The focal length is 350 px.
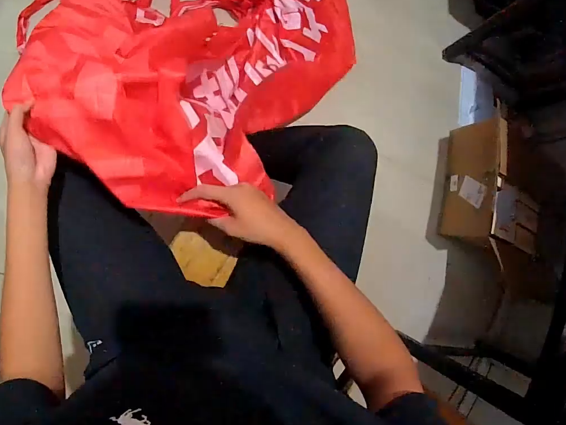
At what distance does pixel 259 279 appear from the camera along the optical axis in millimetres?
481

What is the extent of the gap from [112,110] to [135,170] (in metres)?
0.083

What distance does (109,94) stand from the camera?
35.6 cm

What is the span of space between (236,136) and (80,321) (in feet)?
1.193

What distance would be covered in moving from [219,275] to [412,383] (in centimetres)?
36.1

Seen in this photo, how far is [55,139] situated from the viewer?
35.2 cm

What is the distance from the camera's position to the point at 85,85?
0.346m

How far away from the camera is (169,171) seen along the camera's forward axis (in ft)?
1.457

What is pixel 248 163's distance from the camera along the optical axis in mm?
525

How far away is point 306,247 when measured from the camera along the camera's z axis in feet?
1.462

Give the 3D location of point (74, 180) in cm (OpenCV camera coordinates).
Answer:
(-30.1, -5.0, 44.0)

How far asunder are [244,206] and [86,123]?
0.228 meters

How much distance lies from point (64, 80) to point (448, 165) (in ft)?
4.033

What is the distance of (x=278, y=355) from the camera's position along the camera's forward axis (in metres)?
0.445

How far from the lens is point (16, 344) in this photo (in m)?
0.258

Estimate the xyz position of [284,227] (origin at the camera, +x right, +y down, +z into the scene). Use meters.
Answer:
(0.003, 0.019, 0.454)

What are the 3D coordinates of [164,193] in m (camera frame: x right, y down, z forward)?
(-0.166, -0.028, 0.466)
